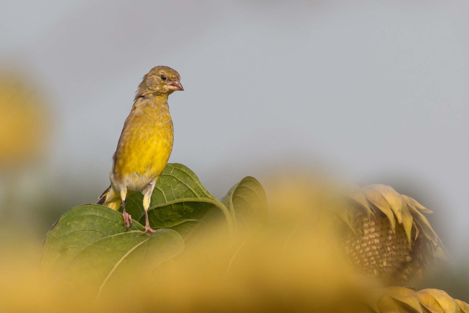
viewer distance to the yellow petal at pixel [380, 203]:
44.5 cm
